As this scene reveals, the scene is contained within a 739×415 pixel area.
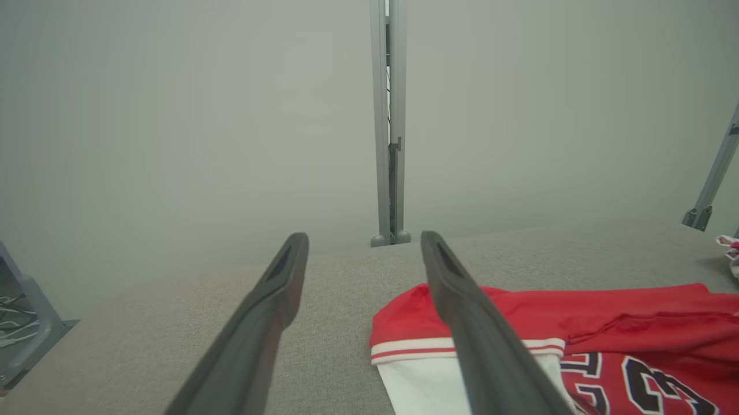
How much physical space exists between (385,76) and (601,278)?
0.55 meters

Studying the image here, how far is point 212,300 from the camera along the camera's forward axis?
0.39 meters

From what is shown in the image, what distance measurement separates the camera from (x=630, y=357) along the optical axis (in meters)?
0.21

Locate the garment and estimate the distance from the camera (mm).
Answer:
(577,322), 235 mm

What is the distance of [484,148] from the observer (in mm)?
726

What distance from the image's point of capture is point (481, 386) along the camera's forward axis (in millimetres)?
60

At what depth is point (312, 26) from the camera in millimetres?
566

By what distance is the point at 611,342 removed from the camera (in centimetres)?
21.8

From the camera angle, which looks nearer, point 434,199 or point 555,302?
point 555,302

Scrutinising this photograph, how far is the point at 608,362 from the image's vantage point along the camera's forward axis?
0.21m

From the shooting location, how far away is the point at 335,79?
614 millimetres

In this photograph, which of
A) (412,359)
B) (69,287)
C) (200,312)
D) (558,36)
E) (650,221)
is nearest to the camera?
(412,359)

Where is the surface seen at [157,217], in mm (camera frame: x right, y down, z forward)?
(-527, -8, 694)

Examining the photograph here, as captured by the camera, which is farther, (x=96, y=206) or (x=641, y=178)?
(x=641, y=178)

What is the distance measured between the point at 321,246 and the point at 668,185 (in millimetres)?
1059

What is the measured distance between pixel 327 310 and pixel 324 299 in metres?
0.02

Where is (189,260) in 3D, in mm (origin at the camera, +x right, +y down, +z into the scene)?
(-486, 110, 754)

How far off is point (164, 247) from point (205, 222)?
0.14 meters
